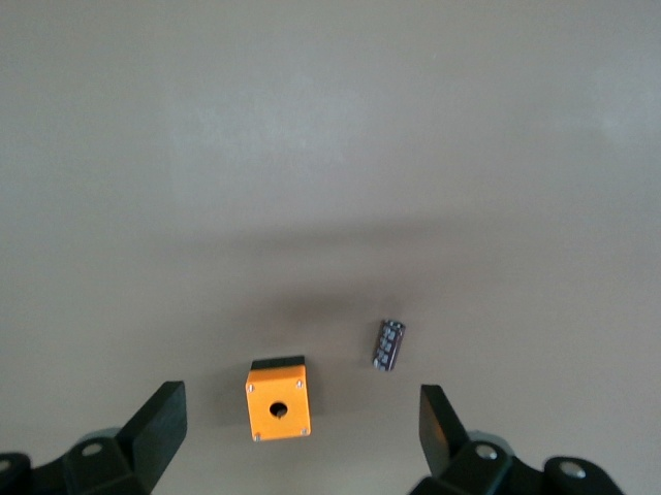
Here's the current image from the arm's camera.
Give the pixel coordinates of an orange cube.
(277,398)
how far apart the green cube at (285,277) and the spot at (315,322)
I don't see a green cube.
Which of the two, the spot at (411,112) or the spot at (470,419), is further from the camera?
The spot at (470,419) is further.
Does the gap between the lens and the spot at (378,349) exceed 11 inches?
yep
